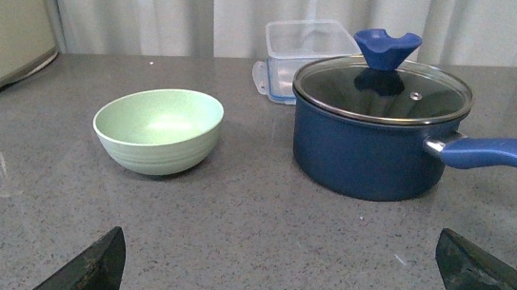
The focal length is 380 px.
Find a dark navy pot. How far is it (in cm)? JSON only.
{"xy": [377, 125], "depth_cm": 31.1}
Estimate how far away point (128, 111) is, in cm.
43.3
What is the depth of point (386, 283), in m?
0.28
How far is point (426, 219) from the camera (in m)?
0.34
